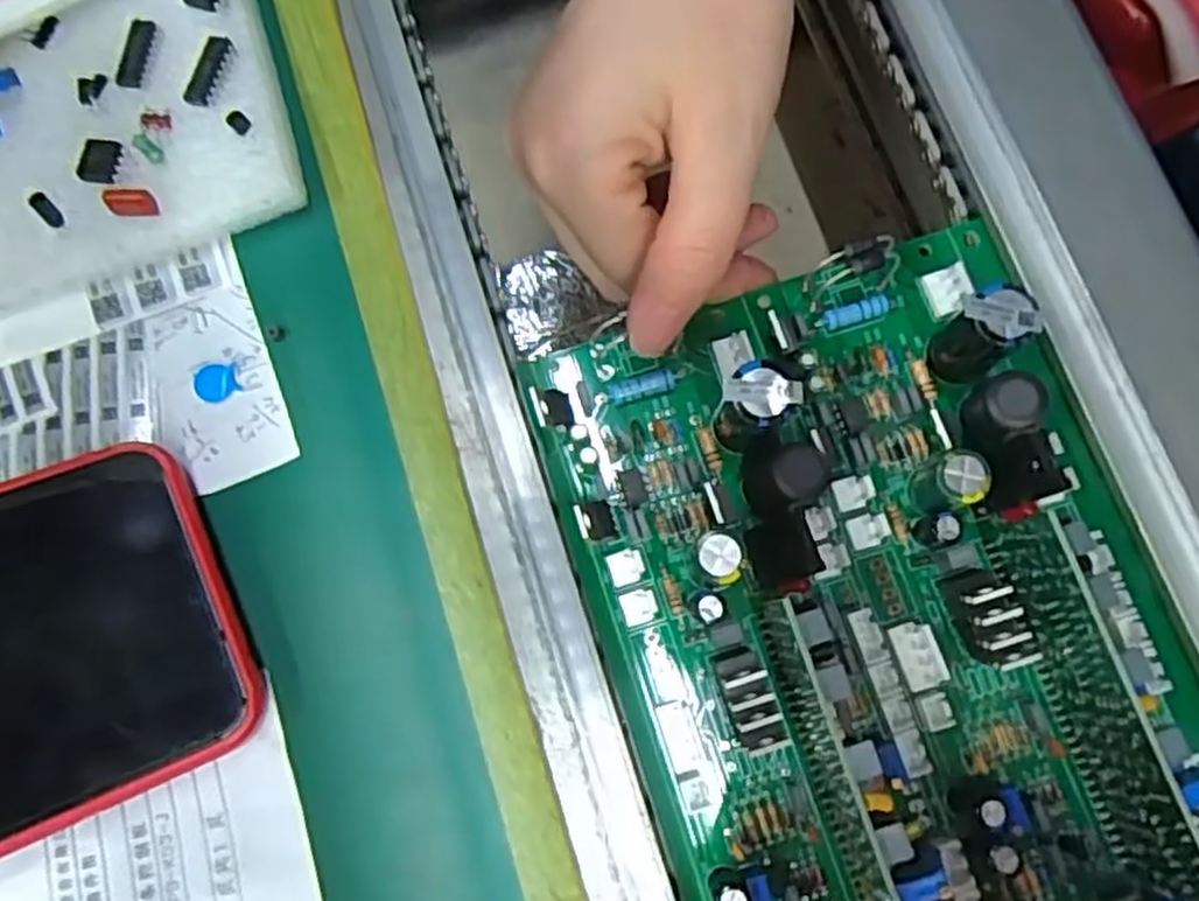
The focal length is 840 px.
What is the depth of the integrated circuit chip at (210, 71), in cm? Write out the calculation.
Endpoints: (224, 36), (193, 105)
Real size ≈ 2.0 cm
Size in pixels = √((224 − 193)² + (105 − 36)²) = 76 px
Distance from the camera = focal length × real size ÷ size in pixels = 840 × 2.0 ÷ 76 = 22.1 cm
